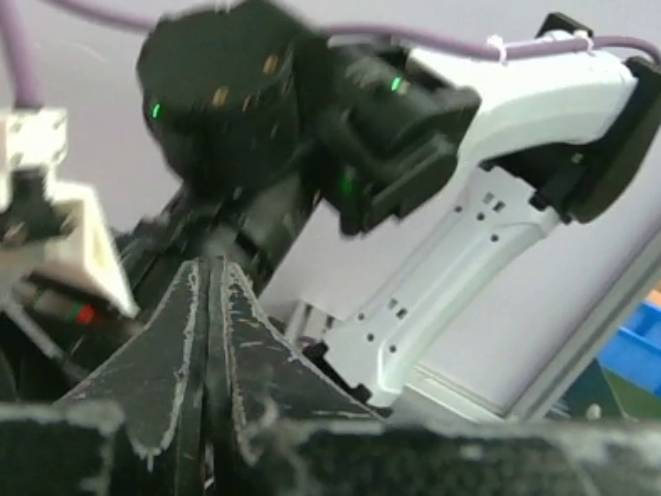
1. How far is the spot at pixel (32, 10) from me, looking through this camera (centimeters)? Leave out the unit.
81.5
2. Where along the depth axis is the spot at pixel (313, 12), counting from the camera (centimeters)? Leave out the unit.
77.6
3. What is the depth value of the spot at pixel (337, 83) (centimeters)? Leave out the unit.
30.3
